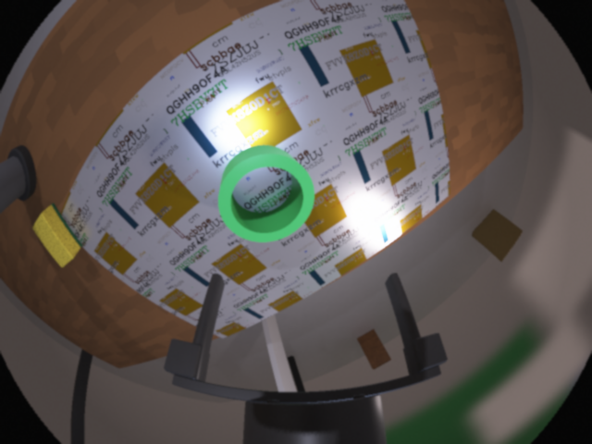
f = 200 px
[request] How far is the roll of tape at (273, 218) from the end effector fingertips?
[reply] About 0.135 metres
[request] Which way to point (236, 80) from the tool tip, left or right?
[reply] Left
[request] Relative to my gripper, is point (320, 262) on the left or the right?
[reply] Right
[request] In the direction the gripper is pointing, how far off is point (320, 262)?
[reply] About 0.155 metres
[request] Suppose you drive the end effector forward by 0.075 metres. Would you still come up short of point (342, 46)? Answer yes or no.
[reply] Yes
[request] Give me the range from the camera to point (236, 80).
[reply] About 0.169 metres
